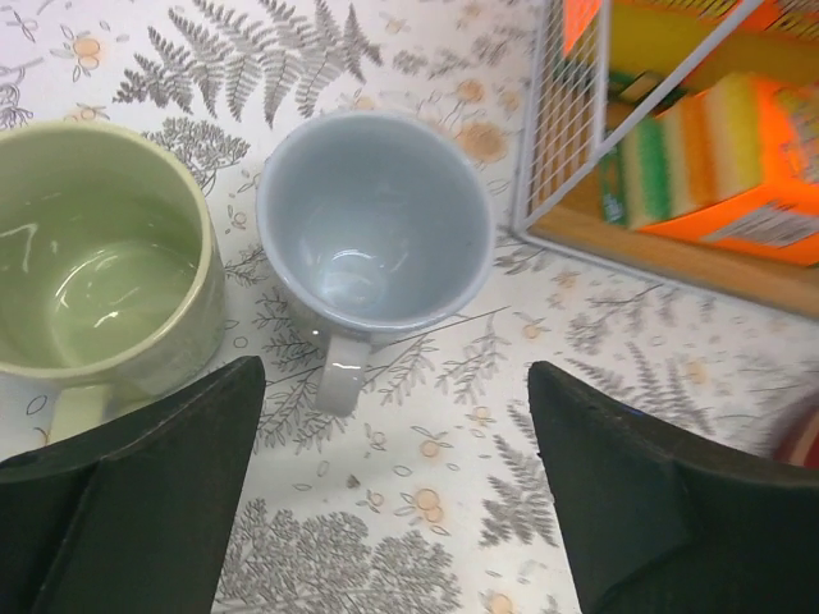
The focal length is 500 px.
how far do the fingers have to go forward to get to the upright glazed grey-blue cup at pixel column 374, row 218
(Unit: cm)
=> 9.1 centimeters
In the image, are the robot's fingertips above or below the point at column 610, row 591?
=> above
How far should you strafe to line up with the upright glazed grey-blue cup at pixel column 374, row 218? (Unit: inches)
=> left by 0.4 inches
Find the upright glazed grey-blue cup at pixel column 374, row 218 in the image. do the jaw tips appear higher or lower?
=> lower
